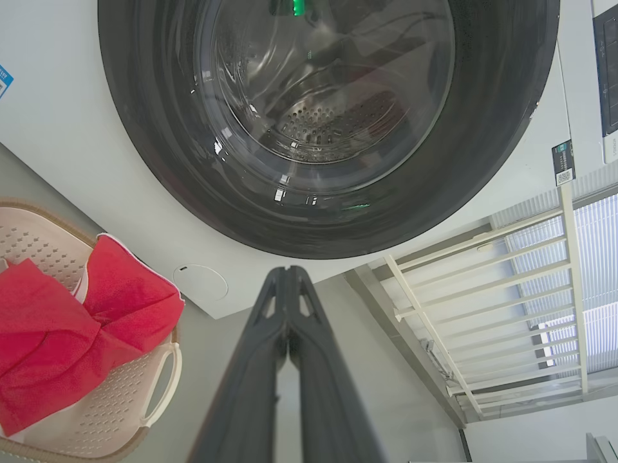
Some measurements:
- closer to camera: the door at (164, 128) or the clothes at (36, 328)?
- The clothes.
- How much distance separates the camera from pixel (606, 137) in inches?
- 15.6 inches.
- What's the distance from my viewpoint to pixel (226, 29) in inches?
- 13.7 inches.
- At what distance from the camera does the white railing at (481, 283) appear in inches?
- 63.9 inches.
- Figure out whether pixel (239, 228) or pixel (142, 128) is nearer the camera.
- Pixel (142, 128).
- Depth reading at pixel (462, 245) in inches?
- 60.7 inches.
- how far is the white railing at (481, 283) from pixel (462, 245) in real life
(Unit: inches)
- 9.7 inches.
